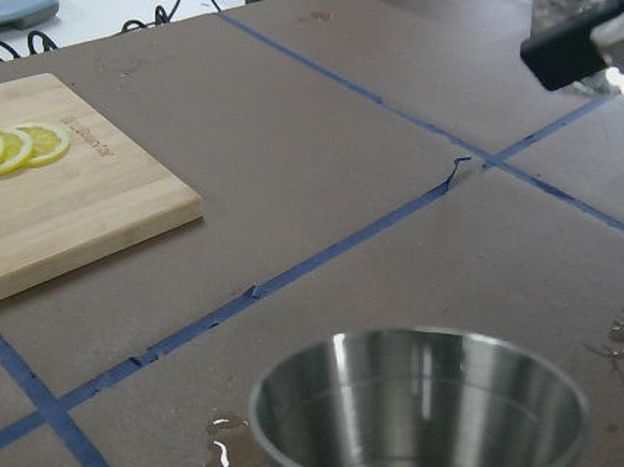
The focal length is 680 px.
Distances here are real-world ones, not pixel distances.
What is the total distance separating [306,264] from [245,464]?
6.10 inches

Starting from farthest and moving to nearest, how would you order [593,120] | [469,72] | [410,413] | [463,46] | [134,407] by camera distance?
[463,46] → [469,72] → [593,120] → [134,407] → [410,413]

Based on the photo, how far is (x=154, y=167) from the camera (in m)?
0.505

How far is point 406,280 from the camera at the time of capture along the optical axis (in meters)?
0.447

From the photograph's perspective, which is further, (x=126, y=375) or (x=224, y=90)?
(x=224, y=90)

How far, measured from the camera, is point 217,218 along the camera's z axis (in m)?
0.489

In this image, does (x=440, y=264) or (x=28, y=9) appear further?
(x=28, y=9)

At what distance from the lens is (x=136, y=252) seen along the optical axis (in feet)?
1.491

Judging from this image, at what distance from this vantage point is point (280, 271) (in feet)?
1.470

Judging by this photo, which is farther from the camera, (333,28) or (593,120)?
(333,28)

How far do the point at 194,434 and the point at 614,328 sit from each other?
265mm

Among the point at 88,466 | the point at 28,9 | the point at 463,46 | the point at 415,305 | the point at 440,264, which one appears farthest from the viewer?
the point at 28,9

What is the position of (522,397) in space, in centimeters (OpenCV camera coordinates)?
(3.7, 2.9, 11.9)

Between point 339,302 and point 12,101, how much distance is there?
0.331 metres

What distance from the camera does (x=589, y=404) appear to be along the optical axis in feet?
1.221

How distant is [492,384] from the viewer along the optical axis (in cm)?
12.4

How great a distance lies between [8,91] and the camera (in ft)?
1.901

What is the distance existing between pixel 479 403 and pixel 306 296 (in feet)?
1.008

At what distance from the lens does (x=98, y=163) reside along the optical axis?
50.3cm

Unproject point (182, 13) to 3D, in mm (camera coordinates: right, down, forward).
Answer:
(-198, -336, 1055)

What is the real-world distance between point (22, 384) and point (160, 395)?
0.236ft

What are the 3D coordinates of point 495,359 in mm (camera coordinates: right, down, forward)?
(34, 23, 124)

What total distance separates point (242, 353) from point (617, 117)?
0.467 metres
